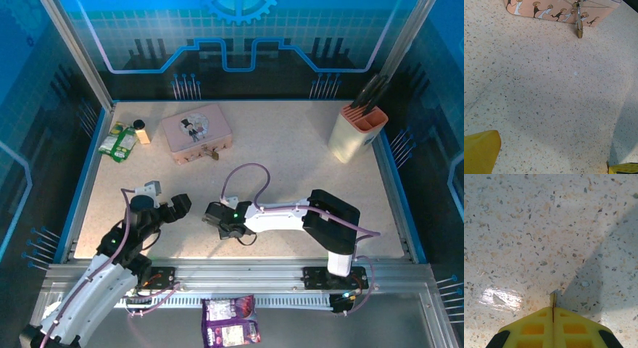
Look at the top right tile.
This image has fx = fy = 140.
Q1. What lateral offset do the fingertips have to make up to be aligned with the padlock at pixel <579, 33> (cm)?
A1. About 2.1cm right.

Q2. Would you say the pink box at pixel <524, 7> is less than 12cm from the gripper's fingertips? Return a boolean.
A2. False

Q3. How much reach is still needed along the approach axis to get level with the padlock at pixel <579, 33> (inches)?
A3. About 10.8in, forward only.

